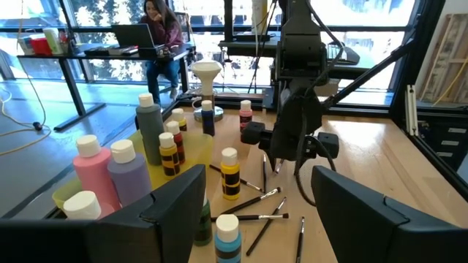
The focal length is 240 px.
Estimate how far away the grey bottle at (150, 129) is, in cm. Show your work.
Physical span ≈ 4.7 cm
Endpoints: (140, 131), (163, 127)
Span in the image = √((163 - 140)² + (131 - 127)²) = 23 px
Distance = focal length × physical span / span in the image = 240 × 4.7 / 23 = 49.0 cm
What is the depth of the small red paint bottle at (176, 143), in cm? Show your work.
Physical span ≈ 9.9 cm
Endpoints: (171, 121), (182, 163)
Span in the image = √((182 - 171)² + (163 - 121)²) = 43 px
Distance = focal length × physical span / span in the image = 240 × 9.9 / 43 = 55.3 cm
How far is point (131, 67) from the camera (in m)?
3.44
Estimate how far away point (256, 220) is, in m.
0.41
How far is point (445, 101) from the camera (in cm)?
296.3
